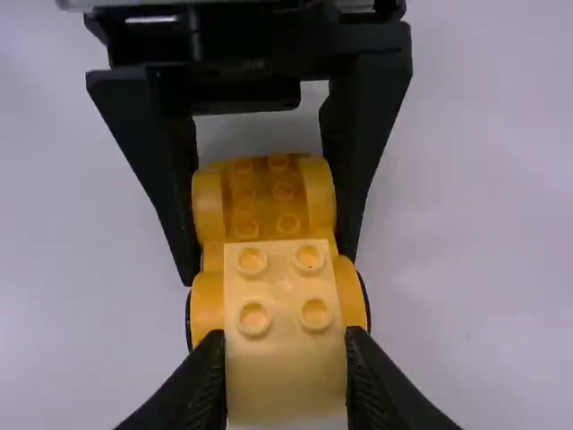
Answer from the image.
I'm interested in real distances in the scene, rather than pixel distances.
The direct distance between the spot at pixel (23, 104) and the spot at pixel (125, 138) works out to 15 centimeters.
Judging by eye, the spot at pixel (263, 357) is 9 centimeters from the camera.
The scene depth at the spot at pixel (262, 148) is 19 centimeters.
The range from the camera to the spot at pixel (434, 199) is 17 centimeters.
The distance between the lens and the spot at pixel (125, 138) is 11 centimeters.
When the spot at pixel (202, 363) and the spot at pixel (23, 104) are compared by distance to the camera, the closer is the spot at pixel (202, 363).
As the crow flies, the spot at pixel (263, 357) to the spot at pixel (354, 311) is 3 centimeters.
